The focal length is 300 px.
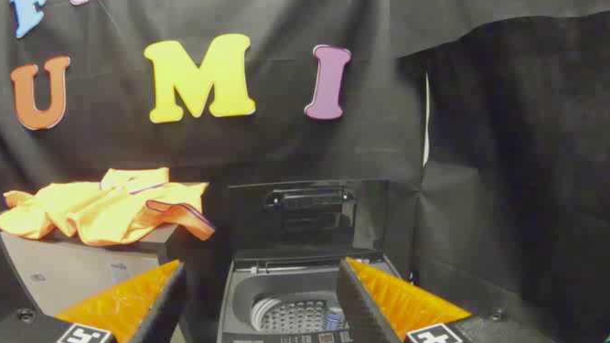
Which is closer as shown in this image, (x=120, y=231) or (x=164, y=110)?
(x=120, y=231)

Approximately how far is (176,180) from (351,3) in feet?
3.220

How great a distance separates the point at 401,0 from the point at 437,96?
42.4 cm

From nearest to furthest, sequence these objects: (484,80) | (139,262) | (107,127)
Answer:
(139,262) → (484,80) → (107,127)

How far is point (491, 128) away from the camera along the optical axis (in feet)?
2.373

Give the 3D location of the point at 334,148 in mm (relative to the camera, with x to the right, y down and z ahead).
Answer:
(104, -91, 1036)

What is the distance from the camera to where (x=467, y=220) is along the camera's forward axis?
2.700ft

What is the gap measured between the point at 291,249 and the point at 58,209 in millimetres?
526

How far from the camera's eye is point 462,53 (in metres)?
0.756

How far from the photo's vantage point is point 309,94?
969 mm

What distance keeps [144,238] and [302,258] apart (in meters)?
0.402

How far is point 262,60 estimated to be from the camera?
0.910 metres

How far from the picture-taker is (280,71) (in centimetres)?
93.0

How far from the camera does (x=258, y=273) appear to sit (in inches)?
25.57

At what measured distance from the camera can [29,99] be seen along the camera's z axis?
74.0 centimetres

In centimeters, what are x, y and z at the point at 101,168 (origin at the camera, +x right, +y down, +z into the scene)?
(-73.4, 0.3, 88.4)

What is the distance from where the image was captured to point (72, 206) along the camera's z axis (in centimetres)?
41.0

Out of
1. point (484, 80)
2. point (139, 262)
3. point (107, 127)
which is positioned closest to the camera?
point (139, 262)

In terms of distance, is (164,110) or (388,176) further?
(388,176)

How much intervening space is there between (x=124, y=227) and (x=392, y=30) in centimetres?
108.1

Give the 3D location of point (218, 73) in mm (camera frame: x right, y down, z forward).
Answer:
(-280, -367, 886)

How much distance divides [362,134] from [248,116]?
1.318 ft

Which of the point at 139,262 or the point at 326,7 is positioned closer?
the point at 139,262
